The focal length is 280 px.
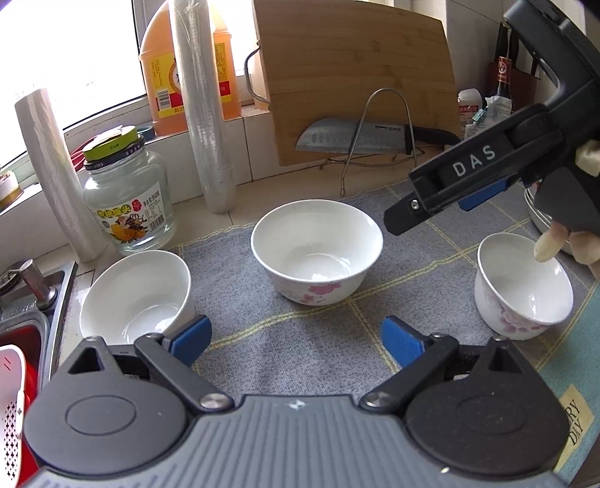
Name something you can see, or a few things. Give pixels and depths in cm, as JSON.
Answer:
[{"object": "mat", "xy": [300, 338], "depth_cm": 21.8}]

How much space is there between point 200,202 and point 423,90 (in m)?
0.404

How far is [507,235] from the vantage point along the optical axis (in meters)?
0.221

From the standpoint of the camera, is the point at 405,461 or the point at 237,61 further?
the point at 237,61

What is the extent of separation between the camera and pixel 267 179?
1.454 feet

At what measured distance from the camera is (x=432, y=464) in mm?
34

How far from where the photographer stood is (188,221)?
365 mm

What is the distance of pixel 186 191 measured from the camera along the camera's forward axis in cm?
40.3

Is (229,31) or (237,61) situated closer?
(229,31)

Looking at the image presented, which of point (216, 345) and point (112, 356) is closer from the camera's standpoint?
point (112, 356)

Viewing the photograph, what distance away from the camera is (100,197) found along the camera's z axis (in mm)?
252

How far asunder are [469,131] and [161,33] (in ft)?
1.809

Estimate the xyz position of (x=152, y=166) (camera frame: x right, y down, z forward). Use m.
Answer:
(-0.170, -0.100, 0.285)

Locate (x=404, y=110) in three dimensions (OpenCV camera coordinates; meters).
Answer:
(0.164, -0.216, 0.366)

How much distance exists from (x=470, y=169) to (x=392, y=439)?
4.21 inches

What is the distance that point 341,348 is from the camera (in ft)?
0.696

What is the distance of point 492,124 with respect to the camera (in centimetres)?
41.8

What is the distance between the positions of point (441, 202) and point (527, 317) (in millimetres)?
131
